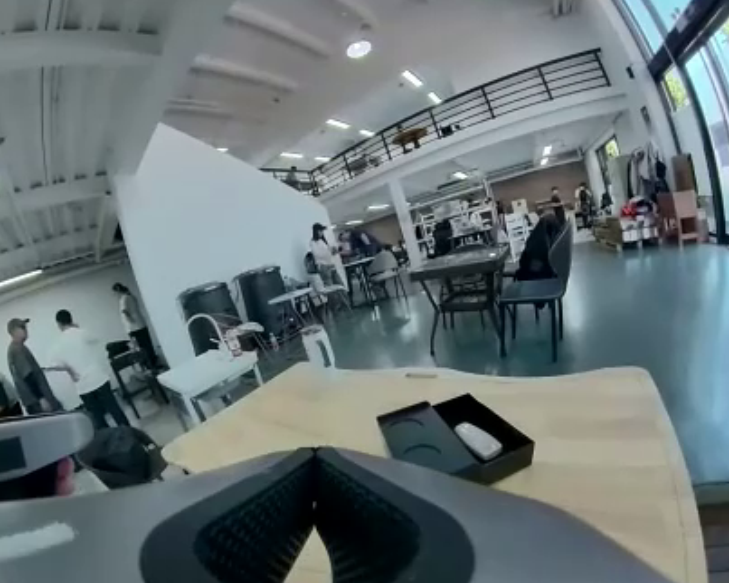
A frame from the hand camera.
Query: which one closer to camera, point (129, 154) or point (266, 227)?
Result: Point (129, 154)
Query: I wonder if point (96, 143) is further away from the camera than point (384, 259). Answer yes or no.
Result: No
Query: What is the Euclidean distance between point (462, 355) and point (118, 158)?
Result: 326 cm
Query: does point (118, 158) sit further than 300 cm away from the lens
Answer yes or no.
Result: No
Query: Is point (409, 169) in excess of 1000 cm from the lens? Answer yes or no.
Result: No
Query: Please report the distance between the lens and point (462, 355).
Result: 192 cm
